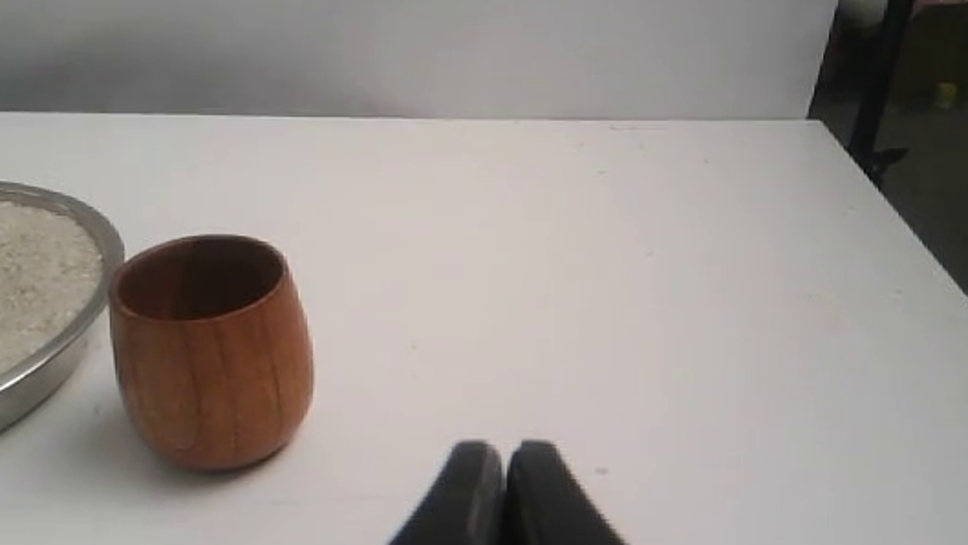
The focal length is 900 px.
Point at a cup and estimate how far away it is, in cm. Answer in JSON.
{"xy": [209, 350], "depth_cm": 32.5}
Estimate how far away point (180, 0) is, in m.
0.681
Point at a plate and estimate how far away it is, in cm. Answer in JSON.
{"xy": [8, 403], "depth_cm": 36.4}
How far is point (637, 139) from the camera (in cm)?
67.6
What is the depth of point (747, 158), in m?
0.652
